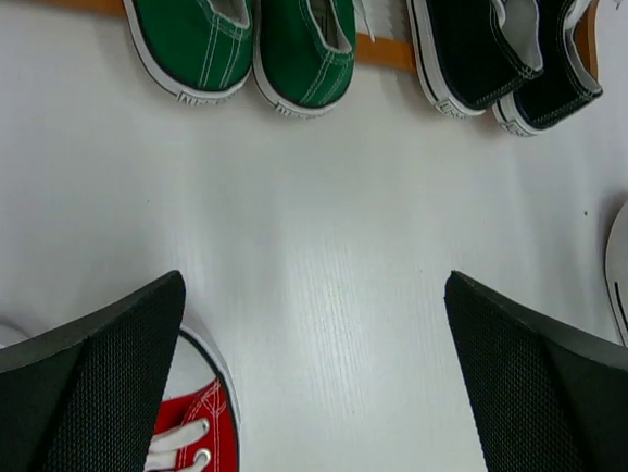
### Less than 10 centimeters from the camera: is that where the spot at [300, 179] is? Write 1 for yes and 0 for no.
0

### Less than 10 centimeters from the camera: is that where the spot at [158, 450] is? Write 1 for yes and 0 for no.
0

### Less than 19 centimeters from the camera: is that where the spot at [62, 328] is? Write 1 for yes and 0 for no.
1

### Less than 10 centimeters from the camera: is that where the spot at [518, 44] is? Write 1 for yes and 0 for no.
0

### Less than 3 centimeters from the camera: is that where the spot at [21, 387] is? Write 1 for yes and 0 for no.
0

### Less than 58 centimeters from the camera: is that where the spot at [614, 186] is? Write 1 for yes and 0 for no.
1

